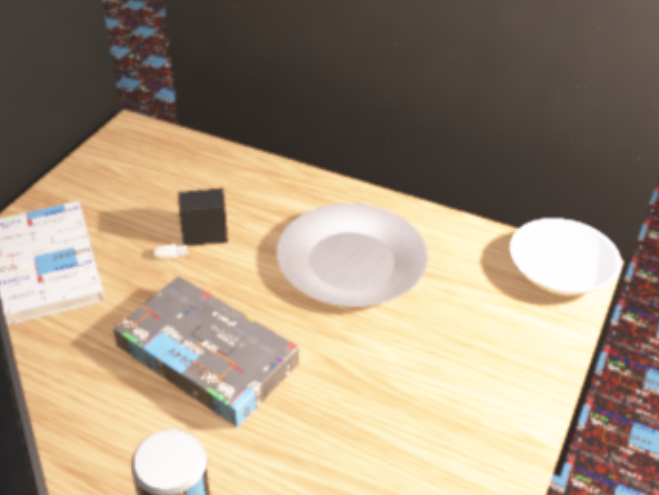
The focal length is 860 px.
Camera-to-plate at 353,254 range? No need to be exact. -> ~1.13 m
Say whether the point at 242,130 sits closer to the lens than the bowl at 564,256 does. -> no
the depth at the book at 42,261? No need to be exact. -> ~1.08 m
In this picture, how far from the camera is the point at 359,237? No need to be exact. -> ~1.15 m
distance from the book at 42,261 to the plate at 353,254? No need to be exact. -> ~0.40 m
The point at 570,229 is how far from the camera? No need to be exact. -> ~1.14 m
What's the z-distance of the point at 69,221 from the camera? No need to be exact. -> ~1.14 m
